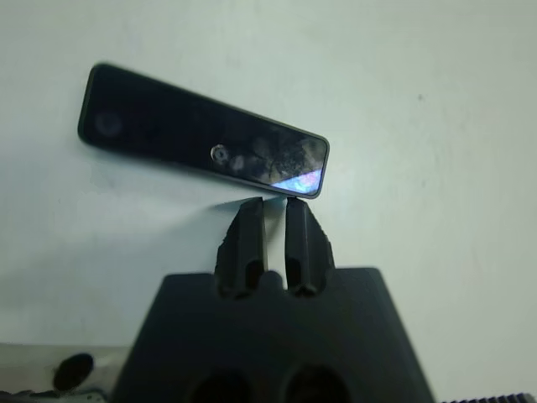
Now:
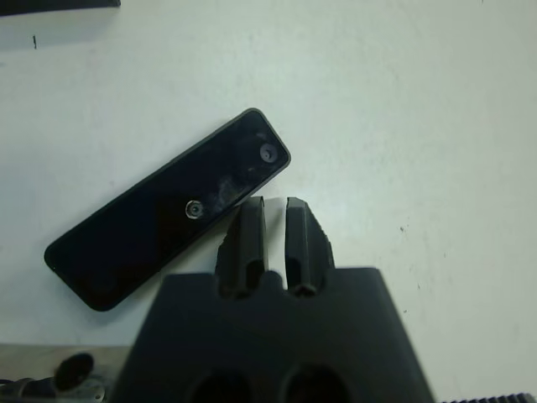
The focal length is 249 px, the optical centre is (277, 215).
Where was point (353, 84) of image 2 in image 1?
out of view
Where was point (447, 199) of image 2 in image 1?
[467, 72]
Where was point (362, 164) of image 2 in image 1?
[379, 25]
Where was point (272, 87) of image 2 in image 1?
out of view
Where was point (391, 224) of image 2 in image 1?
[411, 93]
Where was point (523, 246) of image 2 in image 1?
out of view
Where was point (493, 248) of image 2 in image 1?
[515, 130]
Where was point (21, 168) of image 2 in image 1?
[40, 14]
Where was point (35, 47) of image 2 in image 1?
out of view
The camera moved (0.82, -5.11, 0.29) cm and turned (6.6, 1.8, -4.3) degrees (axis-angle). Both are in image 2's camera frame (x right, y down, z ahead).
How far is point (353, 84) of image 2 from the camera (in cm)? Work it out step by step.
Match in image 1: out of view, so can't triangulate
Estimated depth ~ 13.5 cm
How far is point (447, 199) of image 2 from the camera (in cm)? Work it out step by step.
Match in image 1: (467, 72)
Lens distortion: small
Without the rotation = (467, 72) rotated by (-6.6, -1.8, 4.3) degrees = (454, 124)
Parallax in y = 124 - 199 = -75 px
Pixels from centre = 124 - 215 = -91 px
Depth = (focal length * move down - pixels from centre * move ahead) / parallax = (249 * (-5.11) - (-91) * 0.29) / (-75) = (-1272.39 - (-26.39)) / (-75) = -1246 / (-75) = 16.6 cm
